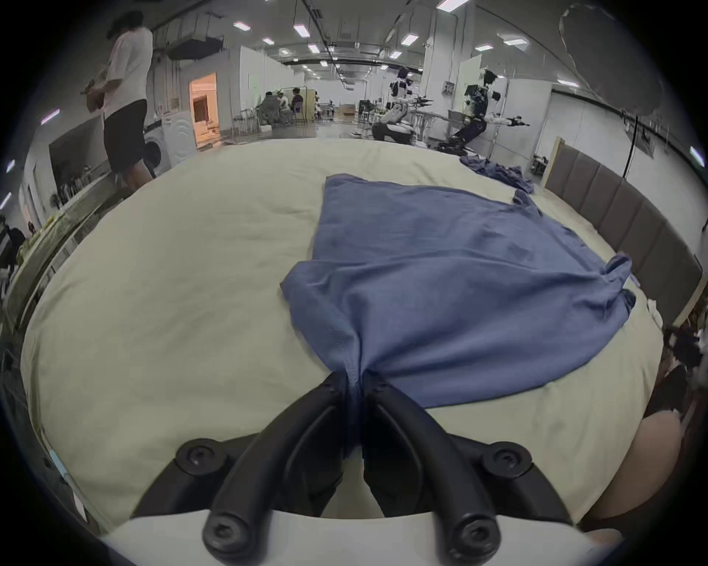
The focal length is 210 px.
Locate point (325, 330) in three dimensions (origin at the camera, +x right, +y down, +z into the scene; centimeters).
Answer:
(-1.7, 2.8, 12.5)

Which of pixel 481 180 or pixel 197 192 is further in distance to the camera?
pixel 481 180

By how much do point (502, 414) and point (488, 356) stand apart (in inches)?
1.69

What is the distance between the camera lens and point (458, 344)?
0.127 m

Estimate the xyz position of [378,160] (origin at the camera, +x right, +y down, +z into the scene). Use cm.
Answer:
(6.3, -31.9, 47.6)

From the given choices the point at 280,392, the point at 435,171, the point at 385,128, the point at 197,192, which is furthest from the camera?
the point at 385,128

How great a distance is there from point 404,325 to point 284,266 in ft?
0.362

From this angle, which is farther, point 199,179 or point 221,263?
point 199,179

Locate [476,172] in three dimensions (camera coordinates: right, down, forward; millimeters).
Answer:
(419, -382, 572)

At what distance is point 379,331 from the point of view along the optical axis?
0.126 m

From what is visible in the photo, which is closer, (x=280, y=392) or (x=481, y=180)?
(x=280, y=392)

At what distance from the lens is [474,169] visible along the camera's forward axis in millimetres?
590

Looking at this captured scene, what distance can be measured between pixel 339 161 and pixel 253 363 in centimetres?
47.0

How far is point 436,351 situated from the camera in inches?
4.84

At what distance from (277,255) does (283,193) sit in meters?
0.154

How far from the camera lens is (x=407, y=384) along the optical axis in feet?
0.368

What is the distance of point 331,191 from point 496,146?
3.757 m

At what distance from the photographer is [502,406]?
100mm

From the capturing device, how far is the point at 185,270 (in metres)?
0.164

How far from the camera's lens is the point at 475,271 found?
170mm

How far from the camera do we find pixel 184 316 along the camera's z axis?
0.130 m

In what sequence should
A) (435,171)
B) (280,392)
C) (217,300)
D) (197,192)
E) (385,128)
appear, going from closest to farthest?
(280,392) < (217,300) < (197,192) < (435,171) < (385,128)

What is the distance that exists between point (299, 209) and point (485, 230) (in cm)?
24.5
